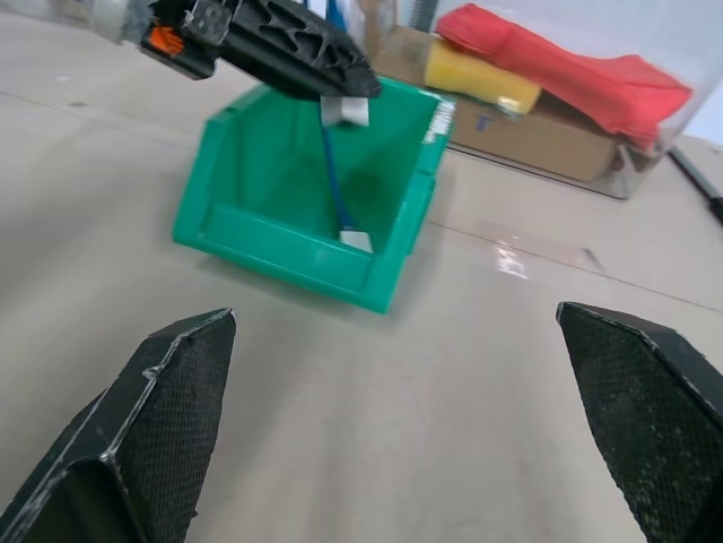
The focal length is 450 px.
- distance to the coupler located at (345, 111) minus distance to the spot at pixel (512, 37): -15.7 cm
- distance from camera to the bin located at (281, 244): 22.8 cm
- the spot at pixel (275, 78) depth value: 18.9 cm
